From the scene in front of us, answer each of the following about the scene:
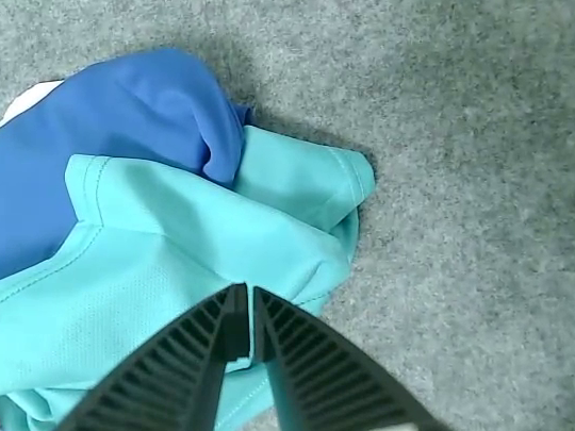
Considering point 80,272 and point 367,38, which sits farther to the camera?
point 367,38

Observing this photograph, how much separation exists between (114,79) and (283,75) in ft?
0.289

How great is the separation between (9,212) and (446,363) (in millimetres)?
238

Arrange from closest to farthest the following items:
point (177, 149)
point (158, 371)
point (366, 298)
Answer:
point (158, 371)
point (177, 149)
point (366, 298)

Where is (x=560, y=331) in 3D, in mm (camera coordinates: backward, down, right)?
(-244, 58, 136)

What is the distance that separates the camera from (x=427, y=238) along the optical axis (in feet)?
0.834

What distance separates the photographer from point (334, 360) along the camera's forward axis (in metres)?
0.099

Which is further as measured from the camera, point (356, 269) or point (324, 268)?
point (356, 269)

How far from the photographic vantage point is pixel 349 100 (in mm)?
257

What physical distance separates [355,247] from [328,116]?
72mm

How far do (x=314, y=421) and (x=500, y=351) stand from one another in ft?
0.655

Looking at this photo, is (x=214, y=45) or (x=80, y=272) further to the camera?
(x=214, y=45)

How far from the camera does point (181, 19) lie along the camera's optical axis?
0.897ft

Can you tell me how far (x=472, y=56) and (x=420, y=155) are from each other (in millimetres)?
54

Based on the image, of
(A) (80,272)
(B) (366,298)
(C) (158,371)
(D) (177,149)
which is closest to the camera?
(C) (158,371)

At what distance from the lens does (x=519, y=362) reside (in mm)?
249

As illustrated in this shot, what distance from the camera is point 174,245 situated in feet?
0.689

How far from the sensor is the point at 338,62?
0.844 ft

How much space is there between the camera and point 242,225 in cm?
22.0

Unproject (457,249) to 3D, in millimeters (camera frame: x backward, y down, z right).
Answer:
(-252, 18, 88)

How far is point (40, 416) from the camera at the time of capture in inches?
9.56

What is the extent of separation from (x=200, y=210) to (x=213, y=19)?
0.386 ft

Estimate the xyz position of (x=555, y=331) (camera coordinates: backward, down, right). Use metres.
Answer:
(-0.245, 0.058, 0.134)
